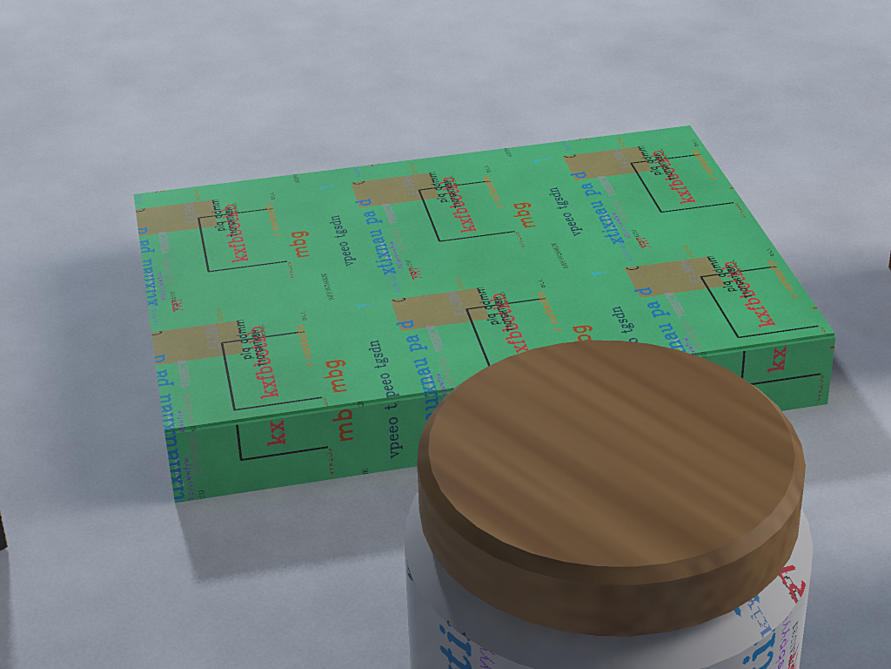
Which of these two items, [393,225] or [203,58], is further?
[203,58]

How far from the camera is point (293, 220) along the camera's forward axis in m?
0.552

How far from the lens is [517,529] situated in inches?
11.24

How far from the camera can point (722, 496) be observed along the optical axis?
0.955 ft

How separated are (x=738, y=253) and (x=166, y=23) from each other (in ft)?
1.001

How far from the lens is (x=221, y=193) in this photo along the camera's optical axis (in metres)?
0.567

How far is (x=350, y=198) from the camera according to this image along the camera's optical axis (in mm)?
563

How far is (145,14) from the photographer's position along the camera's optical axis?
741 millimetres

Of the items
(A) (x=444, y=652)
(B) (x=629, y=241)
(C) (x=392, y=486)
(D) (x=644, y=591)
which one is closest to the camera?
(D) (x=644, y=591)

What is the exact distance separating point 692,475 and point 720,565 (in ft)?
0.067

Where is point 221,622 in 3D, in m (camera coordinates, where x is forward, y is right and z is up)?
(0.440, -0.056, -0.071)

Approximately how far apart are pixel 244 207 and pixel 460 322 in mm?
95

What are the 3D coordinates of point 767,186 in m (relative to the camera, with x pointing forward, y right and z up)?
(0.610, 0.111, 0.051)

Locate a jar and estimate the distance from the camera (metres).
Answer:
[607,517], 0.287 metres

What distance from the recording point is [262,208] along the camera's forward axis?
1.832 feet

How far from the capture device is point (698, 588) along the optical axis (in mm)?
280

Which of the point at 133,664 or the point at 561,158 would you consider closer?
the point at 133,664

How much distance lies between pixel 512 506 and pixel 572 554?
1.5 cm
